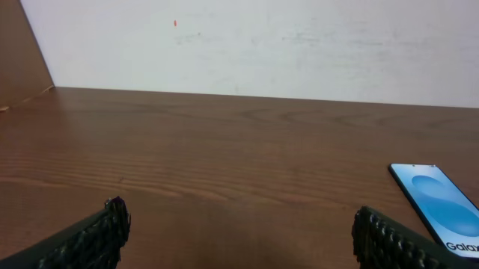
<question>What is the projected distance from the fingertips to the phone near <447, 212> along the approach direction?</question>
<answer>Close to 154 mm.</answer>
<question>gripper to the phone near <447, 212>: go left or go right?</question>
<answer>Right for the phone near <447, 212>.</answer>
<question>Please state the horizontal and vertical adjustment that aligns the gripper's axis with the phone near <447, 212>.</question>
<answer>Shift 255 mm to the right and 145 mm down.</answer>
